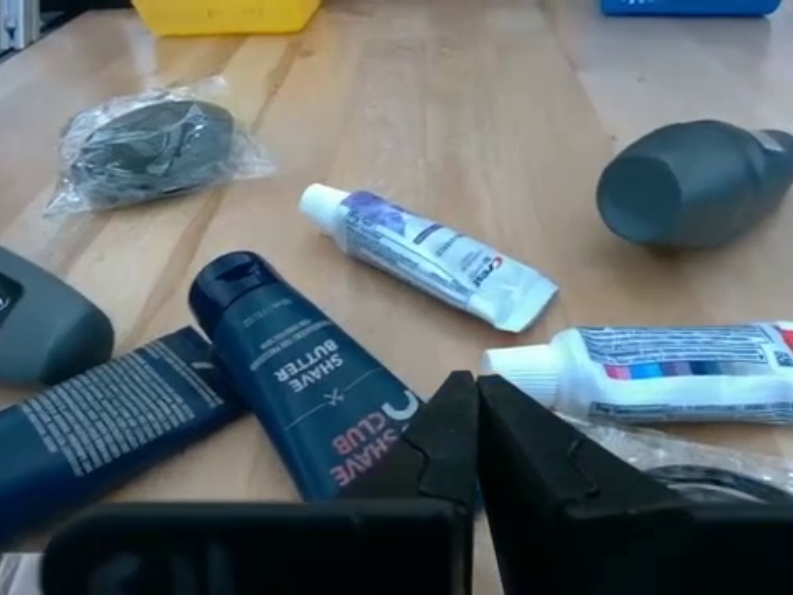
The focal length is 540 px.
**Question:** Suppose the dark grey bottle seen at 701,179 stays put and the navy shave-butter tube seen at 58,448 gets nudged toward it. Seen from the camera, does the navy shave-butter tube slide right or left?
[A] right
[B] left
**Answer:** [A] right

**Question:** Nudge the navy shave-butter tube a little rightward in the picture: are the dark grey bottle seen at 701,179 and the navy shave-butter tube then further apart or closer together?
[A] further apart
[B] closer together
**Answer:** [B] closer together

**Question:** Sweeping upward from the bottom border of the picture, would the dark grey bottle seen at 701,179 be reached before the navy shave-butter tube?
[A] yes
[B] no
**Answer:** [B] no

**Question:** Suppose the picture is drawn on a screen starting at its bottom row. Which shows up first, the navy shave-butter tube or the dark grey bottle seen at 701,179?
[A] the navy shave-butter tube
[B] the dark grey bottle
**Answer:** [A] the navy shave-butter tube

